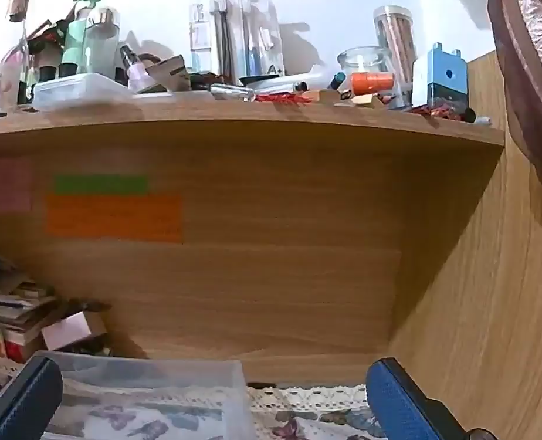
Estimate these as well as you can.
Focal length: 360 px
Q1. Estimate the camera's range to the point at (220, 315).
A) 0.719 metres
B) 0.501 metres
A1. B

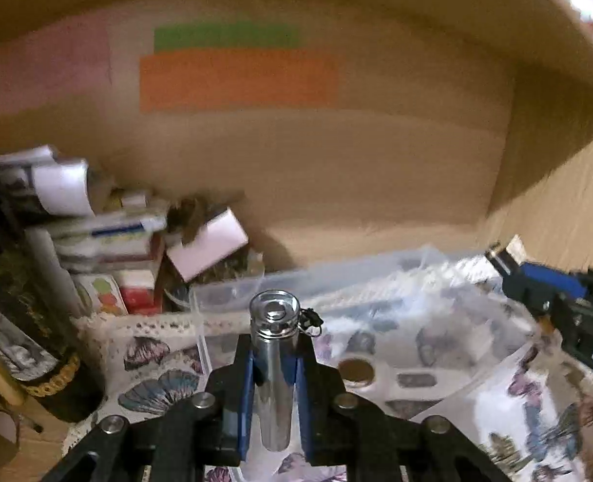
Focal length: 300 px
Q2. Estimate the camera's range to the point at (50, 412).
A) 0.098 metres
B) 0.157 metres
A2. B

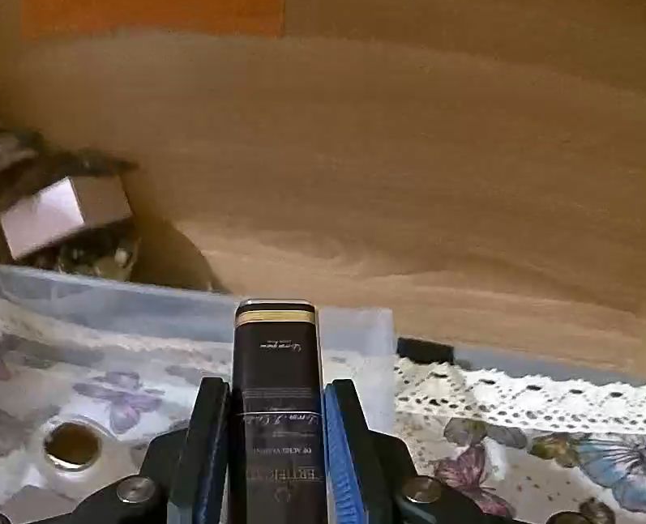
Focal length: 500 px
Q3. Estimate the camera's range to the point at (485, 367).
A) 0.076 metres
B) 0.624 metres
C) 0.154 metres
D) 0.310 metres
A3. D

